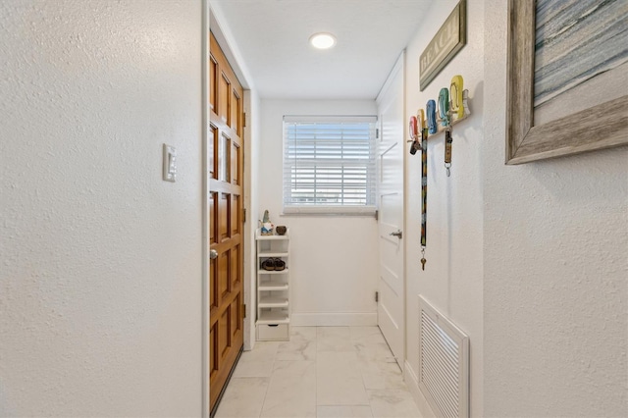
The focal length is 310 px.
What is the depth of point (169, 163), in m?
1.011
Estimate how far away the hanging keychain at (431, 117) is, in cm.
146.2
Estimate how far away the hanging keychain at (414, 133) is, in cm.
168.8
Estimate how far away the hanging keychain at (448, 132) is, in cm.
131.2
